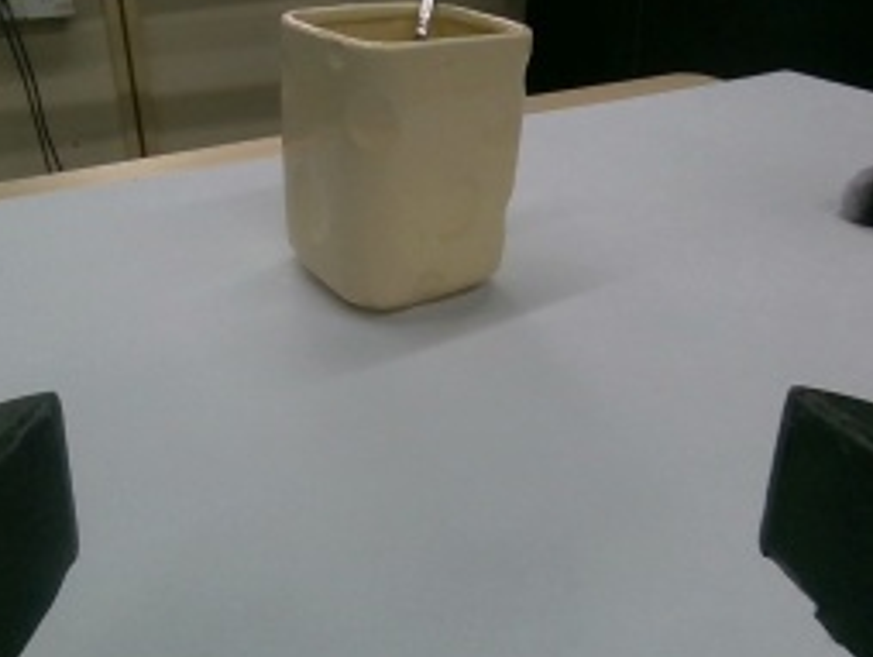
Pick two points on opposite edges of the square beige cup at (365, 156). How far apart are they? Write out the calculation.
Real span ≈ 9.7 cm
Endpoints: (283, 156), (517, 156)
Span in the image = 517 - 283 = 234 px
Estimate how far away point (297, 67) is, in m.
0.290
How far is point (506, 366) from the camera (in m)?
0.289
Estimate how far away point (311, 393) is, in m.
0.273
